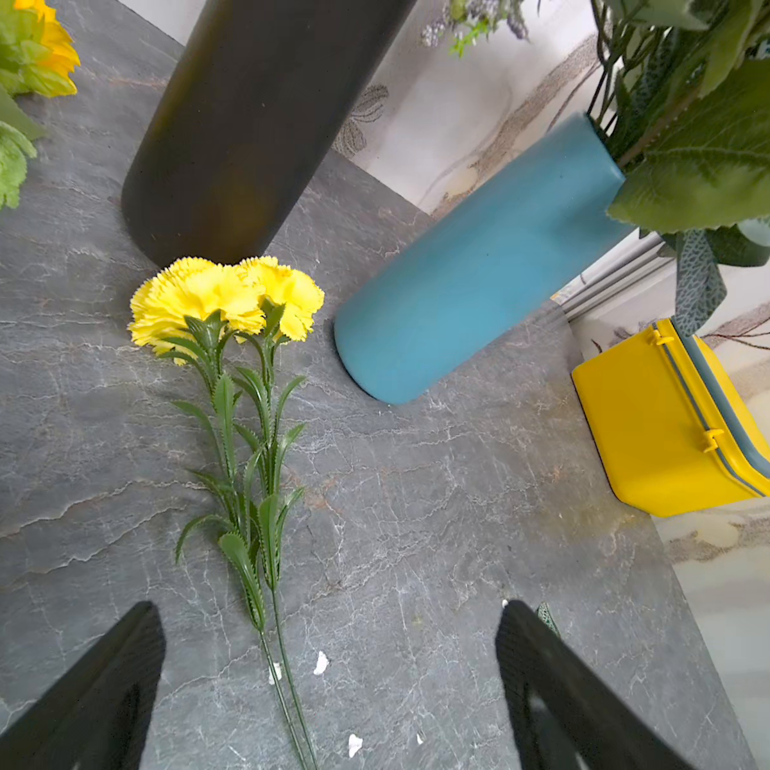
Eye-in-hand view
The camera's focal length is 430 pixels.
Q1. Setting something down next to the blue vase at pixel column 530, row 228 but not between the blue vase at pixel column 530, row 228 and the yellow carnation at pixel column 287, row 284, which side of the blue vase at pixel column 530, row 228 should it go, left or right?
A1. right

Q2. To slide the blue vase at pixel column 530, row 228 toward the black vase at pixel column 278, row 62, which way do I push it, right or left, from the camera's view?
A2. left

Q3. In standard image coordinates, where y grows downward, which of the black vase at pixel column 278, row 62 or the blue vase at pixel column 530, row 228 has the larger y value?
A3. the blue vase

